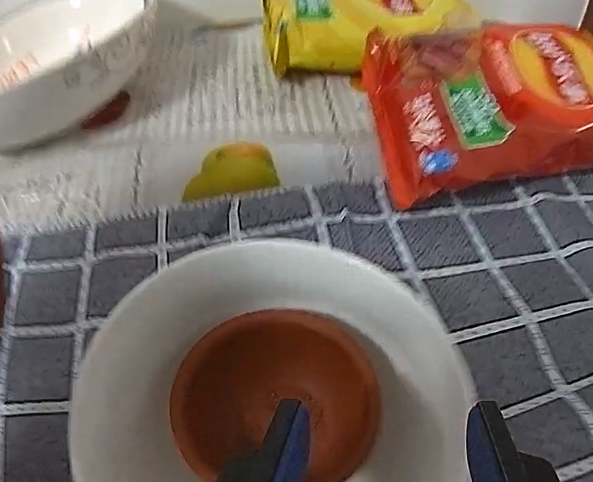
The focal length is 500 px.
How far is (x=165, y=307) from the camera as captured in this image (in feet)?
0.55

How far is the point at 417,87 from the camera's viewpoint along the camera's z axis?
25.5 centimetres

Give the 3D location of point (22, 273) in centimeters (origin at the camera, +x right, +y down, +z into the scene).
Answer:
(-15.1, 1.4, 24.1)

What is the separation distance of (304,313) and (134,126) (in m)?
0.22

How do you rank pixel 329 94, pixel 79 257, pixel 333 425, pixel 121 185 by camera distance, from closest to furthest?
1. pixel 333 425
2. pixel 79 257
3. pixel 121 185
4. pixel 329 94

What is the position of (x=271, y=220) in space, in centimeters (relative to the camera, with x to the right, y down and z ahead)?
(-1.3, -1.0, 25.3)

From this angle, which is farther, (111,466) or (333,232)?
(333,232)

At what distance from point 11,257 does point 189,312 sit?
0.481ft

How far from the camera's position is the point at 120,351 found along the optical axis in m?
0.15

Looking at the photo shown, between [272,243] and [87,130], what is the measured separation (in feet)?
0.72

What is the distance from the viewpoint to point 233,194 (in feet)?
0.89

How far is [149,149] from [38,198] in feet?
0.25

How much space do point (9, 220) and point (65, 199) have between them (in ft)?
0.13

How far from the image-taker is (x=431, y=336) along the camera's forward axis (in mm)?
152

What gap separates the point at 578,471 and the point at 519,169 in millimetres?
163

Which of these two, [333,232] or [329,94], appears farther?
[329,94]

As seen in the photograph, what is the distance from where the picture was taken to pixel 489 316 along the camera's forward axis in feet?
0.70

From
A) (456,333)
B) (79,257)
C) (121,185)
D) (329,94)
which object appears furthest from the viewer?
(329,94)

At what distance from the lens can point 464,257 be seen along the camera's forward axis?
243 millimetres

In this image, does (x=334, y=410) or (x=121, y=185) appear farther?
(x=121, y=185)

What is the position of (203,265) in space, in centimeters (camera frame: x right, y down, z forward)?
(-3.3, 0.8, 17.3)

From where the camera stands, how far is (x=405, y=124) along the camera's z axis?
0.827 feet

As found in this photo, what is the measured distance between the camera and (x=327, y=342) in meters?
0.17
